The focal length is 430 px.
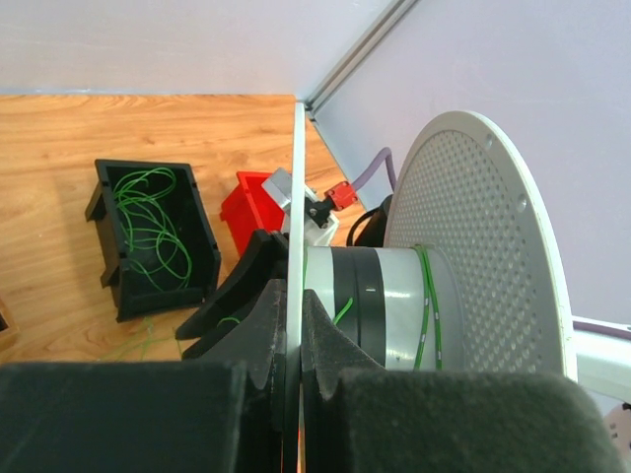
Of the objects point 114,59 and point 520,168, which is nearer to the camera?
point 520,168

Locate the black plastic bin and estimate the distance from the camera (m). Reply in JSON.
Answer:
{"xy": [106, 228], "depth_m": 0.484}

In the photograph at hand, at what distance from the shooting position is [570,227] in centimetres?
74.3

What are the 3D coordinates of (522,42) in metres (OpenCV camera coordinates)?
(0.343, -0.323, 0.723)

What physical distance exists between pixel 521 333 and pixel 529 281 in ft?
0.05

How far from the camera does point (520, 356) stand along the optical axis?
0.12 metres

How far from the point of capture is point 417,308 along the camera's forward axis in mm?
157

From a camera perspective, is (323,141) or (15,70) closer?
(15,70)

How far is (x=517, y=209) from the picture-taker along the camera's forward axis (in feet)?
0.40

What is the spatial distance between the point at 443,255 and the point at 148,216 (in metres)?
0.48

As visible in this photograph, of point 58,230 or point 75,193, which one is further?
point 75,193

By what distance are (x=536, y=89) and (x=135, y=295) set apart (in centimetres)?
70.3

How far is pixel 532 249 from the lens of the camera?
11.3 cm

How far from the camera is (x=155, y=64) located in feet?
2.07

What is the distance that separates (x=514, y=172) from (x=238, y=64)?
27.79 inches

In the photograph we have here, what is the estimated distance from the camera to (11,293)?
424 mm

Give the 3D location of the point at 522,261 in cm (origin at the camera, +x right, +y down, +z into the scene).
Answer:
(5.6, 0.7, 11.8)

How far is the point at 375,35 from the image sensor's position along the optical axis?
861 mm
